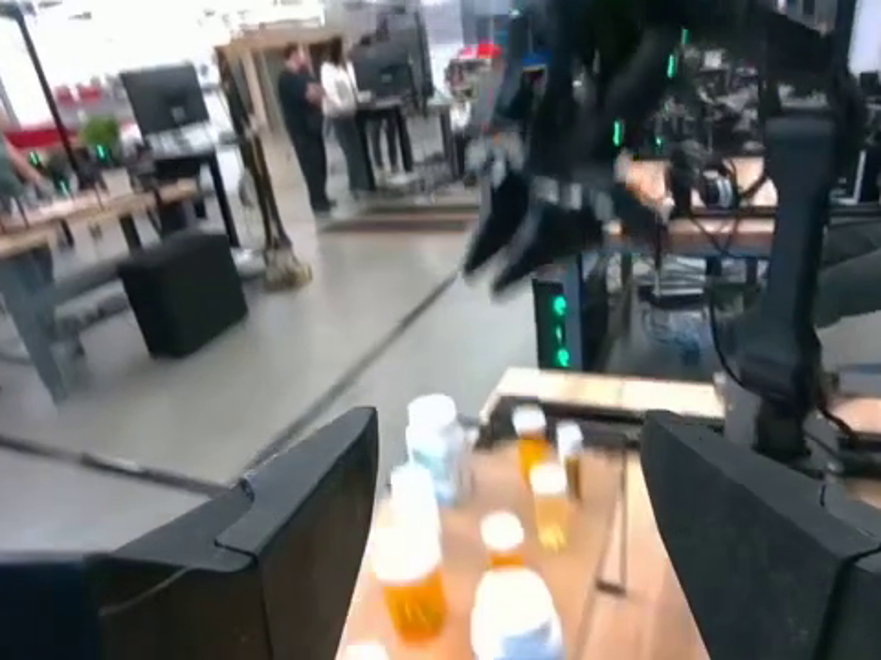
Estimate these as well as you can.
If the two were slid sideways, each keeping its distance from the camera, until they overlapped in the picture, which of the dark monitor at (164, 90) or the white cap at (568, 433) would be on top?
the white cap

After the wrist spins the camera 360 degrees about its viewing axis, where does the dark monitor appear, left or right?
left

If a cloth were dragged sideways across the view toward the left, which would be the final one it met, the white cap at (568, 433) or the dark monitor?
the dark monitor

